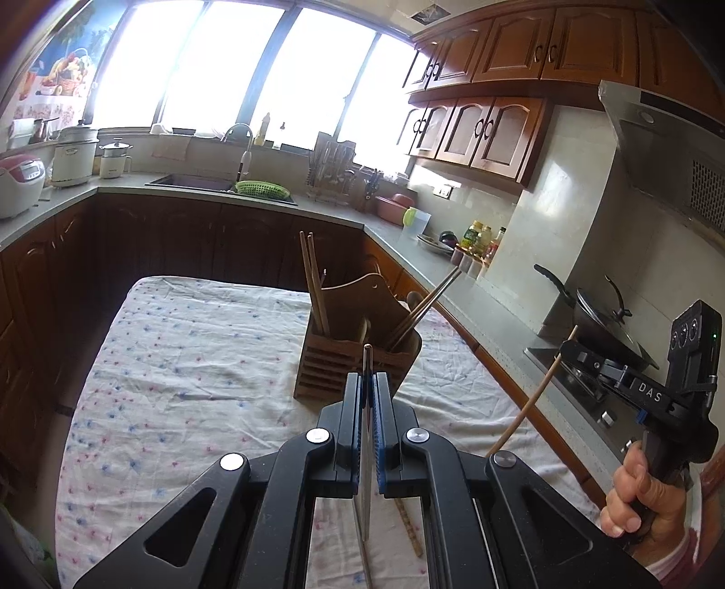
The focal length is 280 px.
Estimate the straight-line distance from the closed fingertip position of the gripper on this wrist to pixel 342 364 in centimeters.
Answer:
26.1

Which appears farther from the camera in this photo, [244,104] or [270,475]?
[244,104]

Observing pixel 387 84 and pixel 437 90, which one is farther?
pixel 387 84

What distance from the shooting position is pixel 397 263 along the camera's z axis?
122.7 centimetres

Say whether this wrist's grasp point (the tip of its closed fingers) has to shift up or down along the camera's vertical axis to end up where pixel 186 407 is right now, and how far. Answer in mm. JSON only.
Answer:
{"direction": "down", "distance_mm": 101}

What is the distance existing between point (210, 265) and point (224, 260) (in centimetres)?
8.5

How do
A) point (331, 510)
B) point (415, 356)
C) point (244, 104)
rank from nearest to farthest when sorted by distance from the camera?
point (331, 510), point (415, 356), point (244, 104)

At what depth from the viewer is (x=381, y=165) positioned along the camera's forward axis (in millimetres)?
2175

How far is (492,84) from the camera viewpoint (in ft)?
3.065

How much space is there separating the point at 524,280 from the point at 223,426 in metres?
1.056

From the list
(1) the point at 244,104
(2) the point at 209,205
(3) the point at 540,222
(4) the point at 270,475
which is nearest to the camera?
(4) the point at 270,475

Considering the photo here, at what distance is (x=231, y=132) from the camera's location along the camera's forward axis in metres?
1.444

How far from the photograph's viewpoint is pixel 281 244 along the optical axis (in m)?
1.374

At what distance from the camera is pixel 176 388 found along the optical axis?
323 mm

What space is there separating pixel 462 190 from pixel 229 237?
1395 mm

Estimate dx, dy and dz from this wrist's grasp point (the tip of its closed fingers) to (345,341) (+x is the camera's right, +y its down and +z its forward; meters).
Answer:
(-0.027, 0.011, 0.234)

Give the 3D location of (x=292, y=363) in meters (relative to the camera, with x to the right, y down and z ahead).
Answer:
(-0.128, 0.098, 0.469)

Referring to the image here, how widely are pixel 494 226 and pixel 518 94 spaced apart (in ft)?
2.374

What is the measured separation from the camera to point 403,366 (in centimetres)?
39.4

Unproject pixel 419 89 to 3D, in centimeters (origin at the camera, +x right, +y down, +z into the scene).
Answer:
(36.1, -149.6, 149.9)

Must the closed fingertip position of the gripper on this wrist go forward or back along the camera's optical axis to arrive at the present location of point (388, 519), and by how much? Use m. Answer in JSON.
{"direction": "forward", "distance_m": 0.121}

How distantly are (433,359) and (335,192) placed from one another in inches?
61.71

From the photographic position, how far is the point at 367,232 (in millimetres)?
1472

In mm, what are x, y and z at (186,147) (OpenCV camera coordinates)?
(-1172, -1032, 1340)

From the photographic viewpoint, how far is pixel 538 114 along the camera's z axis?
824 millimetres

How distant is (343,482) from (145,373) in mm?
413

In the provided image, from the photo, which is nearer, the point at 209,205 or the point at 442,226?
the point at 209,205
